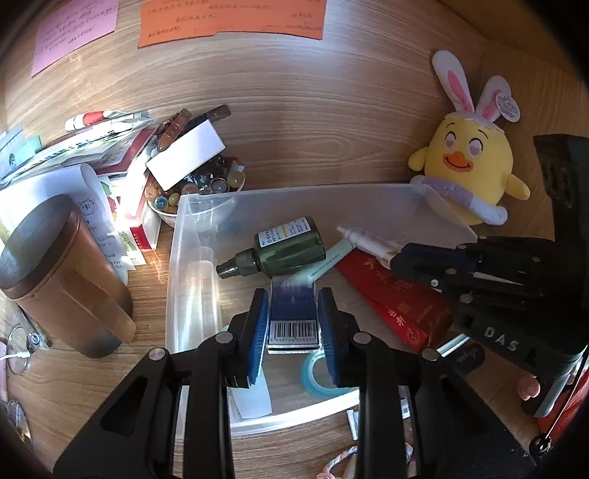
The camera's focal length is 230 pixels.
Operator: How far is the spot at column 460, row 181 from me, looking through this camera?
A: 240mm
B: 510mm
C: 113mm
Robot: A
Operator: Need depth of the spot at column 123, row 347 from the camera.
A: 65mm
B: 94mm
C: 136mm
Robot: C
Operator: Based on this photo, what's the distance between the spot at column 460, row 181 and the spot at column 473, row 287?
A: 155mm
B: 225mm
Robot: B
